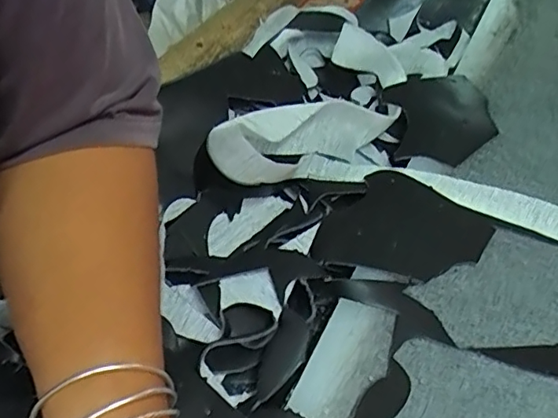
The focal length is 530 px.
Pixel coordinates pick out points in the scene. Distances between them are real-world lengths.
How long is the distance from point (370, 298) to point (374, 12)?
1.397 feet

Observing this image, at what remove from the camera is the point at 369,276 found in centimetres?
35.6

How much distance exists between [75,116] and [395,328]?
0.740 feet

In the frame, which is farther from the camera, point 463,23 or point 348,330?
point 463,23

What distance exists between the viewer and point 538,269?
0.382 metres

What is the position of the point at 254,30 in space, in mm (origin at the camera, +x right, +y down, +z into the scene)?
(-24, -176, 524)

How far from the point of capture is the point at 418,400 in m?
0.306

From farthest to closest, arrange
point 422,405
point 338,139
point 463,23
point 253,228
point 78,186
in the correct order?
point 463,23 > point 338,139 > point 253,228 > point 422,405 > point 78,186

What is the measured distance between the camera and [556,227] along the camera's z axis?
39.8cm

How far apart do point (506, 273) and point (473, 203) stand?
0.059 meters

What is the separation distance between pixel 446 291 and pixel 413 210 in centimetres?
7.1

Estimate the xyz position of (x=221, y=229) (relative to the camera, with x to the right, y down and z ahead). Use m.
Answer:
(-0.043, 0.015, 0.398)

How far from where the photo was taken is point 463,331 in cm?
34.1

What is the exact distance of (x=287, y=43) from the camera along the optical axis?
20.29 inches

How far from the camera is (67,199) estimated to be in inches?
10.65

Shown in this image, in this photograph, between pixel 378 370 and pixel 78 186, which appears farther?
pixel 378 370

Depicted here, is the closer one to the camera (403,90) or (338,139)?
(338,139)

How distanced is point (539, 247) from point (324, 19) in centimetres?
30.4

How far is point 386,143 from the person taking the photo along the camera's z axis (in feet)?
1.606

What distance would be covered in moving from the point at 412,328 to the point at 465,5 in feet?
1.444

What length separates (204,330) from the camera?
33.9 cm

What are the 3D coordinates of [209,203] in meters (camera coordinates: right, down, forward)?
(-0.053, -0.004, 0.402)

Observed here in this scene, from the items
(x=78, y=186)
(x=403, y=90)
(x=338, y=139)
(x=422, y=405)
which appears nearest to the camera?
(x=78, y=186)
